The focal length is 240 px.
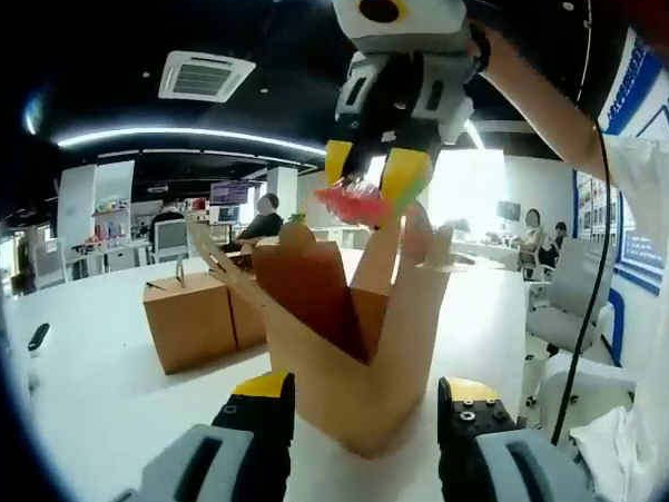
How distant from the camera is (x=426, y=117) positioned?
10.9cm

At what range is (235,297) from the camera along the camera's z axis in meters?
0.24

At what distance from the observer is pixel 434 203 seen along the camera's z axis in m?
4.15

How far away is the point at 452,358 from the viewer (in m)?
0.22

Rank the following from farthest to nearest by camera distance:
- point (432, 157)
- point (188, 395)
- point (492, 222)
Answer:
point (492, 222) → point (188, 395) → point (432, 157)

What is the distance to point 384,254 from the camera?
20.7 centimetres

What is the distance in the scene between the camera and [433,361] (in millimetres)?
220

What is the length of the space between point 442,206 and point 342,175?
4.48 metres

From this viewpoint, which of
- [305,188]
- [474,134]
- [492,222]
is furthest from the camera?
[305,188]

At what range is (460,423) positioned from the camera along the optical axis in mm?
56

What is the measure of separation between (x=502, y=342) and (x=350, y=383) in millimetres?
253

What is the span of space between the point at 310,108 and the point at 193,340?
3596 millimetres

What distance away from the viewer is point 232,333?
238 millimetres

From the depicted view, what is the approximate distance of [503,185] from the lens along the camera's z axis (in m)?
3.35

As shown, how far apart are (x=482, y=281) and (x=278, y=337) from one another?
0.61m

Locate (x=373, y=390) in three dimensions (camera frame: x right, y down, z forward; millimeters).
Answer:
(18, 70, 102)

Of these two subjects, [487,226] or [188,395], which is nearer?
[188,395]

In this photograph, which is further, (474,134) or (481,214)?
(481,214)

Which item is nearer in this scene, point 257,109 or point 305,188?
point 257,109

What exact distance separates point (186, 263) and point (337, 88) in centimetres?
282.5

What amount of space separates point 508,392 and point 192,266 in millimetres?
925

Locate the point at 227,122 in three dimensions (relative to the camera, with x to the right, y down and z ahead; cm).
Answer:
(-173.2, -203.6, 305.3)

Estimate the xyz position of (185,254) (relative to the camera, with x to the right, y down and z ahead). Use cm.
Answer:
(-168.2, 0.3, 225.9)
